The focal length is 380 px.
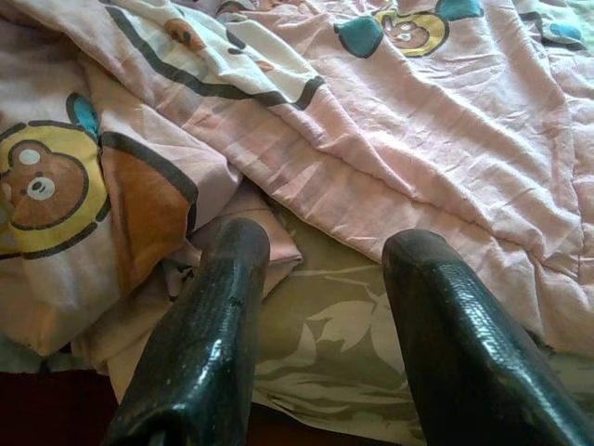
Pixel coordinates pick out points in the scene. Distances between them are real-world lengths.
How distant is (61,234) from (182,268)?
0.078 m

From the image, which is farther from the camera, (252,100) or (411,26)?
(411,26)

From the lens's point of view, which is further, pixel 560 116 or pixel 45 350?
pixel 560 116

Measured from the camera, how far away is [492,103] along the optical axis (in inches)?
12.00

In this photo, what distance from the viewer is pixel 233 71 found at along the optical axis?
25.7 centimetres

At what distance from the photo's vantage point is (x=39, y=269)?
0.662 ft

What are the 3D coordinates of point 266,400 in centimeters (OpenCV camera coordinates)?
(-2.7, 17.0, 35.8)

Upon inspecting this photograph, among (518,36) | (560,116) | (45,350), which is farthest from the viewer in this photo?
(518,36)

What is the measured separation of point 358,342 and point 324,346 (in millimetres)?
25

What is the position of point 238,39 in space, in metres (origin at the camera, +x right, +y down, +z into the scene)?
(-0.048, -0.157, 0.317)

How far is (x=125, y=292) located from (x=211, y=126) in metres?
0.119

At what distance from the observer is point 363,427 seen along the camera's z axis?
1.219ft

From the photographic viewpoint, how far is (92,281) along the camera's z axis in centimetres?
21.3

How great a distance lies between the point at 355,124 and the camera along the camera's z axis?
0.293 m

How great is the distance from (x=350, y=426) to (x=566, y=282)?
9.82 inches

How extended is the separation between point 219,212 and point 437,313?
0.200m

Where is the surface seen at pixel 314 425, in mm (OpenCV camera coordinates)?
(20, 204, 374)

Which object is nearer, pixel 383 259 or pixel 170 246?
pixel 383 259

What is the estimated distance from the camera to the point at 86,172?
0.210 meters

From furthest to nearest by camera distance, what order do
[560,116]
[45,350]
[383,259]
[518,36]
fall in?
[518,36] > [560,116] > [45,350] > [383,259]

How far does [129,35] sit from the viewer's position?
0.237m

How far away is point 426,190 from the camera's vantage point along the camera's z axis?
0.257 metres

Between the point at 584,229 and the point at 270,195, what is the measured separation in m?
0.206
